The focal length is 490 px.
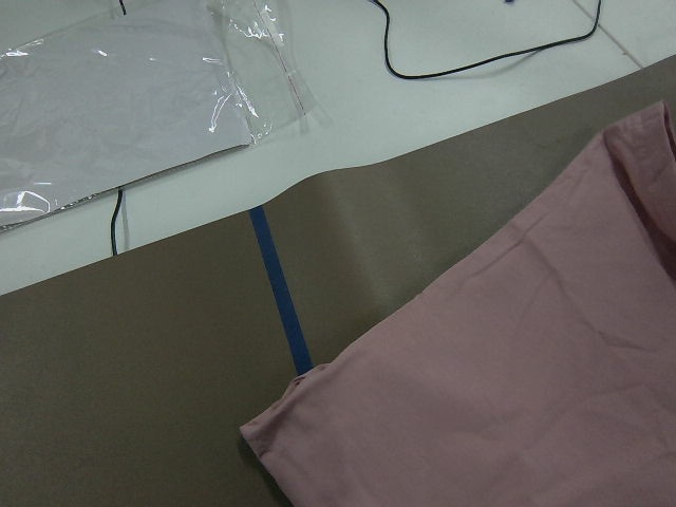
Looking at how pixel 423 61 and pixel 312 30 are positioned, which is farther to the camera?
pixel 312 30

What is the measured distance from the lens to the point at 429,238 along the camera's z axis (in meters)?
0.319

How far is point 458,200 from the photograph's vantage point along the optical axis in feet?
1.081

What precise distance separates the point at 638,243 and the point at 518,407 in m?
0.128

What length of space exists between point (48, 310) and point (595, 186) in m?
0.373

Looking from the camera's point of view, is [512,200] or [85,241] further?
[85,241]

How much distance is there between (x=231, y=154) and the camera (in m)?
0.517

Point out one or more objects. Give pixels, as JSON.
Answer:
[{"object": "clear plastic bag", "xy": [107, 106]}]

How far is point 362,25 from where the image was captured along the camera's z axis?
592 mm

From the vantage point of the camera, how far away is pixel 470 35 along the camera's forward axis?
1.837 ft

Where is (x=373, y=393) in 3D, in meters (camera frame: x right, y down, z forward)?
(0.019, 0.077, 0.275)

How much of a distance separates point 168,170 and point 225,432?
328mm

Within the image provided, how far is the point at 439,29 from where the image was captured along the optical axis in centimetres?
57.1

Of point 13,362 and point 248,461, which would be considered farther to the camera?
point 13,362

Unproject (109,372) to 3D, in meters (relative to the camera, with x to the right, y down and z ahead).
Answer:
(-0.141, 0.072, 0.303)

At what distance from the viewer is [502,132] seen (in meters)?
0.352

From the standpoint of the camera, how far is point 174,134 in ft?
1.769

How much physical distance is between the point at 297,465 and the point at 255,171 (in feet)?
1.041
